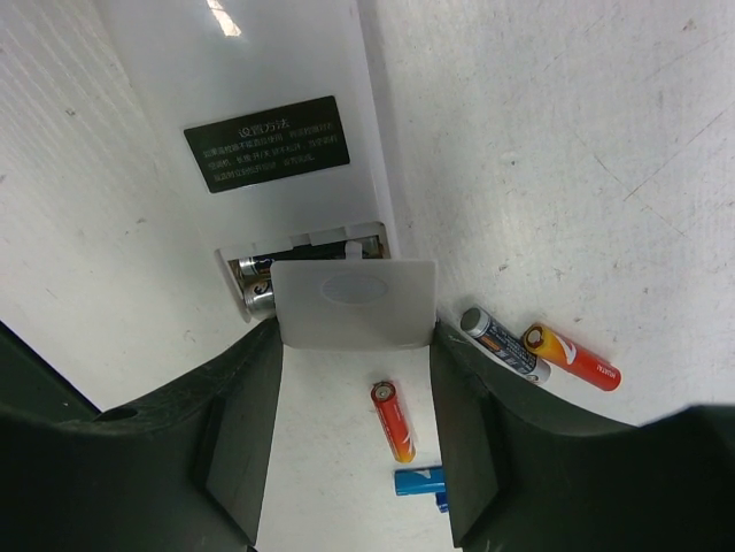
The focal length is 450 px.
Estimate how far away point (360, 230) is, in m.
0.127
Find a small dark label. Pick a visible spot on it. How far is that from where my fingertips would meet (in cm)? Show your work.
Where the fingertips would meet: at (356, 331), depth ≈ 14.9 cm
Small dark label: at (296, 138), depth ≈ 10.8 cm
Ahead = object depth - fingertip depth = 10.8 - 14.9 = -4.1 cm
Right of the fingertips ≈ -1.3 cm
Down from the fingertips ≈ -5.1 cm
Total distance = √(ahead² + right² + down²) = √((-4.1)² + (-1.3)² + (-5.1)²) = 6.7 cm
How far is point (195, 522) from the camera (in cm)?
7.2
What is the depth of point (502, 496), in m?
0.073
